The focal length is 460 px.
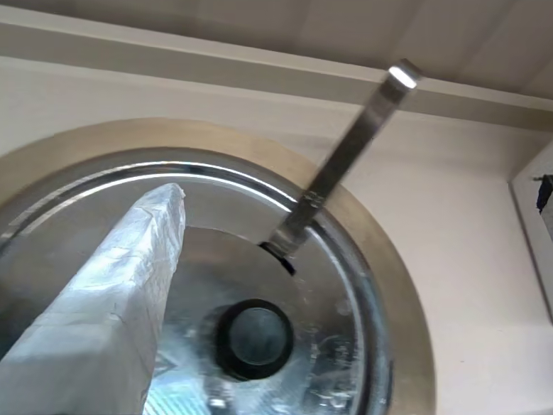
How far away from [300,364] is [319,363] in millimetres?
11

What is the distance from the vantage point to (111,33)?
0.313 meters

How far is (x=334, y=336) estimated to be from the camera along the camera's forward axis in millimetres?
274

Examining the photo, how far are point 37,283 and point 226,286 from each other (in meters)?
0.096

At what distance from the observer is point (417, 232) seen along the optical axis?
33.8 centimetres

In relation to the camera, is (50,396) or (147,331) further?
(147,331)

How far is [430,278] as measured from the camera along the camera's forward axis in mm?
320

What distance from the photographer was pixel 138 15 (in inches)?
12.38

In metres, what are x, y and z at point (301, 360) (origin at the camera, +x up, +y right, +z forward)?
(-0.088, 0.015, 0.263)

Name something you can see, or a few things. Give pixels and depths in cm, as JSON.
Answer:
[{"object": "knob", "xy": [255, 340], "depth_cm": 25.7}]

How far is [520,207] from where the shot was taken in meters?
0.368

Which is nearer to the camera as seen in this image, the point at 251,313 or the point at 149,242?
the point at 149,242

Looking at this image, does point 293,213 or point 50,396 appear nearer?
point 50,396

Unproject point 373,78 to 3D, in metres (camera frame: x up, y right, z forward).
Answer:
(0.104, 0.079, 0.363)

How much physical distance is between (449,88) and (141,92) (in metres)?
0.250

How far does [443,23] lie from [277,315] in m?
0.245

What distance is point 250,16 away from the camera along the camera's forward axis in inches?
12.59

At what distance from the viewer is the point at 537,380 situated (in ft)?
0.985
